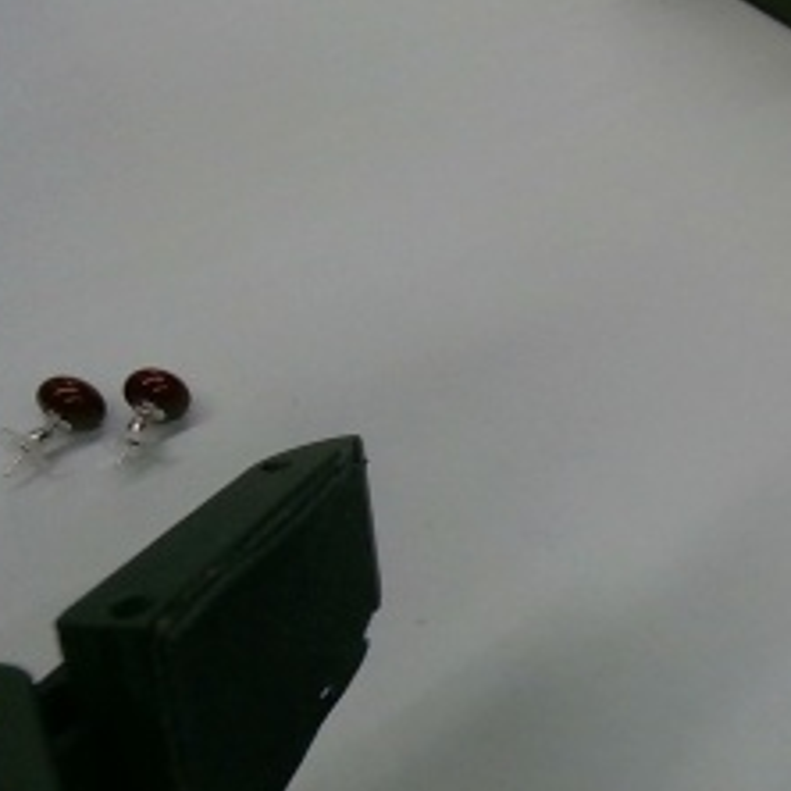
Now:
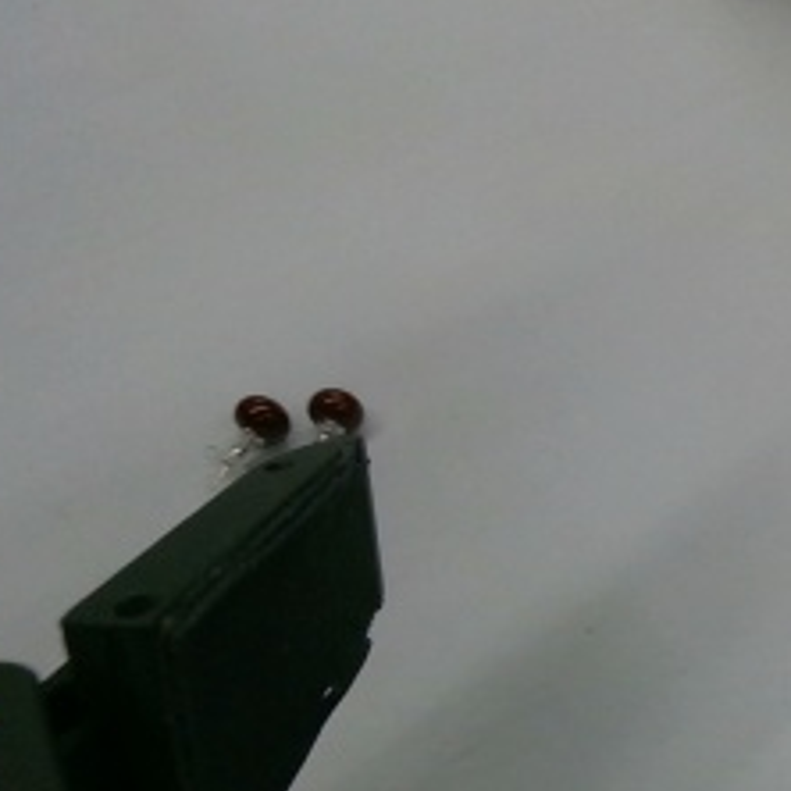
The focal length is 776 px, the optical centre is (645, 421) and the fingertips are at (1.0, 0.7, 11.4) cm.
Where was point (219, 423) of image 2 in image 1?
[26, 406]
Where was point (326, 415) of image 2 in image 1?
[142, 397]
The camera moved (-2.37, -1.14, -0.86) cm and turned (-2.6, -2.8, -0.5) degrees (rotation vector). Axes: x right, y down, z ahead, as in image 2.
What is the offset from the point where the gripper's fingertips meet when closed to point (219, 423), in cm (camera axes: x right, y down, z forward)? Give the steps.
Same point in image 1: (26, 406)
Lens distortion: small
With the camera's turn undone = (26, 406) rotated by (2.6, 2.8, 0.5) degrees = (85, 367)
Parallax in x = 85 - 219 = -134 px
Pixels from centre = 85 - 645 = -560 px
Depth = (focal length * move right - pixels from centre * move ahead) / parallax = (776 * (-2.37) - (-560) * (-0.86)) / (-134) = (-1839.12 - 481.6) / (-134) = -2320.72 / (-134) = 17.3 cm
Right of the camera = (x - centre x) * depth / focal length = (219 - 645) * 17.3 / 776 = -9.5 cm
Down from the camera = (y - centre y) * depth / focal length = (423 - 421) * 17.3 / 776 = 0.0 cm
From the fingertips = (right, down, depth) - fingertips = (-9.5, 0.0, 17.3) - (1.0, 0.7, 11.4) = (-10.5, -0.7, 5.9) cm
Would closing now pinch that exact spot? no
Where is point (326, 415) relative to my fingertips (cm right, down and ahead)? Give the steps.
Same point in image 1: (142, 397)
Lens distortion: small
With the camera's turn undone = (142, 397) rotated by (2.6, 2.8, 0.5) degrees = (193, 359)
Parallax in x = 193 - 326 = -133 px
Pixels from centre = 193 - 645 = -452 px
Depth = (focal length * move right - pixels from centre * move ahead) / parallax = (776 * (-2.37) - (-452) * (-0.86)) / (-133) = (-1839.12 - 388.72) / (-133) = -2227.84 / (-133) = 16.8 cm
Right of the camera = (x - centre x) * depth / focal length = (326 - 645) * 16.8 / 776 = -6.9 cm
Down from the camera = (y - centre y) * depth / focal length = (415 - 421) * 16.8 / 776 = -0.1 cm
From the fingertips = (right, down, depth) - fingertips = (-6.9, -0.1, 16.8) - (1.0, 0.7, 11.4) = (-7.9, -0.8, 5.4) cm
Would closing now pinch that exact spot? no
